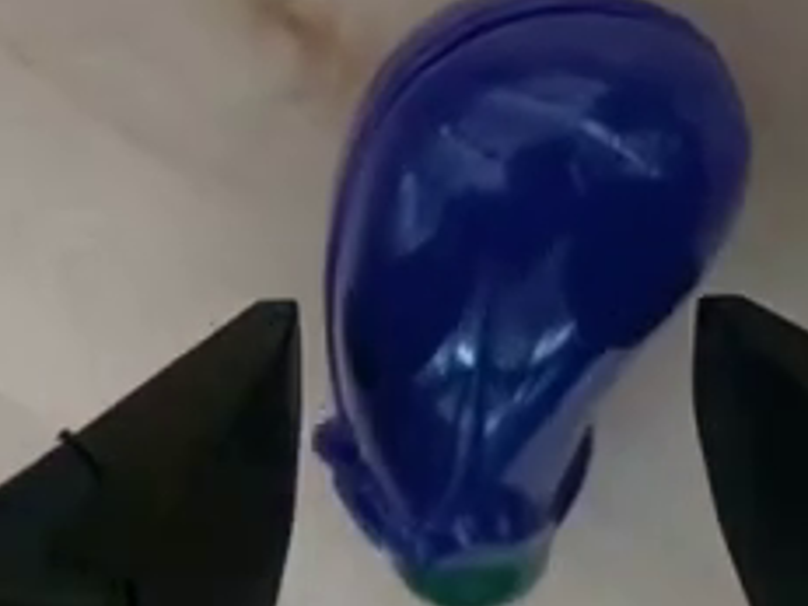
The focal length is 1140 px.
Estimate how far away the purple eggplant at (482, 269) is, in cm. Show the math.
Real size ≈ 3.1 cm
Edges: (337, 190), (632, 351)
Apparent size = √((632 - 337)² + (351 - 190)²) = 336 px
Depth = focal length × real size / apparent size = 1140 × 3.1 / 336 = 10.5 cm
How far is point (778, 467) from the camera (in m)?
0.09
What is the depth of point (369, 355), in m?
0.10
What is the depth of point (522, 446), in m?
0.10
